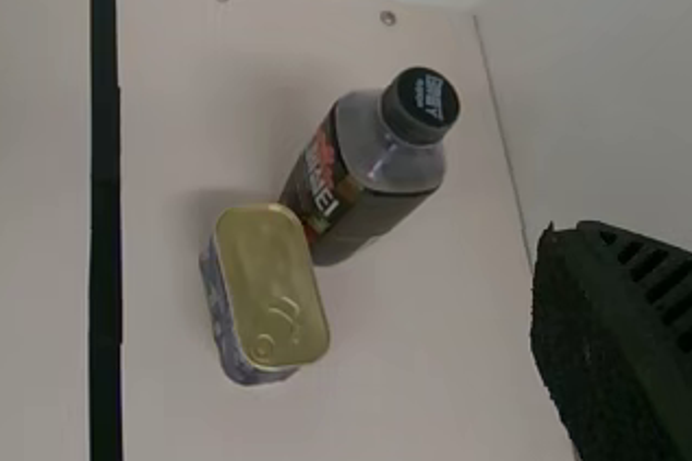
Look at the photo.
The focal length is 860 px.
In the real world, how wide is the bottle?
around 7.6 cm
Any idea how wide the gold-lidded tin is?
around 6.3 cm
So how long's the gold-lidded tin?
around 10.5 cm
